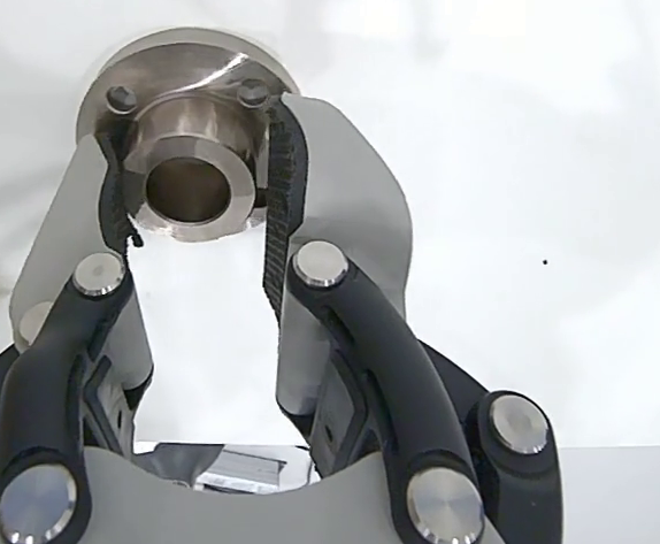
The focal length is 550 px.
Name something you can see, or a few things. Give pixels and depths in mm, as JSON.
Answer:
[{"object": "metal flanged bushing", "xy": [192, 184], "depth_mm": 106}]

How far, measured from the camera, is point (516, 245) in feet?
0.558

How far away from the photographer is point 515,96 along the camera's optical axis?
13.4 cm

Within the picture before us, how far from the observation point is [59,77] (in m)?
0.118

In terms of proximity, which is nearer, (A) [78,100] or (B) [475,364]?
(A) [78,100]

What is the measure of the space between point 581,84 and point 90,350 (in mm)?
122

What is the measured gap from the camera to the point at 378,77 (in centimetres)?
12.6

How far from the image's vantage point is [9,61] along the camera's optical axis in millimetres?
114

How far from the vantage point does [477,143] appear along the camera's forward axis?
0.468 feet

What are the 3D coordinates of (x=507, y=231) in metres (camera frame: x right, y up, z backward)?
(0.048, 0.010, -0.166)

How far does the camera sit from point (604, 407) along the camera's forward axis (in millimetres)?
237

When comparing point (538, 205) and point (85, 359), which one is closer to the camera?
point (85, 359)

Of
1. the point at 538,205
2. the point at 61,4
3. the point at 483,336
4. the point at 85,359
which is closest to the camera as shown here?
the point at 85,359

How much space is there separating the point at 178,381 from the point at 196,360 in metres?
0.013

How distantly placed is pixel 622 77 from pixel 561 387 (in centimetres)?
12.6

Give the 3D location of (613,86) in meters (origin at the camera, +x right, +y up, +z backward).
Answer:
(0.068, 0.043, -0.135)

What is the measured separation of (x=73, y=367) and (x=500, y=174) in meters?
0.116

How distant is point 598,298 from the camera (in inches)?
7.51
